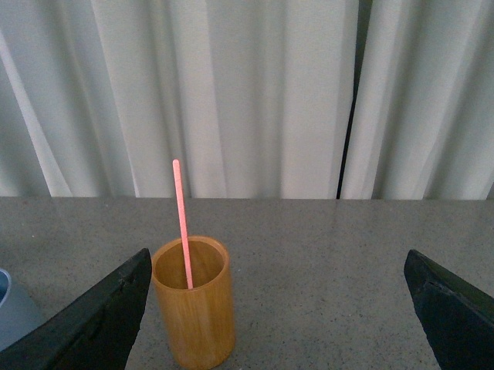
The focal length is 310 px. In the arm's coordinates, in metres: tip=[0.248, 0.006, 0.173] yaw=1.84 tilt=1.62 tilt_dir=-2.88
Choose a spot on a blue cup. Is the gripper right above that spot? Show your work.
Blue cup: pixel (21, 316)
Where the gripper would land: below the image
Error right in the image ≈ -0.241 m
Error up in the image ≈ 0.137 m
Image right, in the arm's axes = (cos(yaw), sin(yaw)) = (cos(1.84), sin(1.84)) = (-0.266, 0.964)
Image up, in the arm's axes = (-sin(yaw), cos(yaw)) = (-0.964, -0.266)
Move = error right · image right + error up · image up = -0.241 · (-0.266, 0.964) + 0.137 · (-0.964, -0.266) = (-0.068, -0.269) m
New position = tip + move = (0.248, 0.006) + (-0.068, -0.269) = (0.180, -0.263) m
Length of the move = √((-0.068)² + (-0.269)²) = 0.277 m
Lined up (within 0.02 m)? 0.277 ≥ 0.02, so no
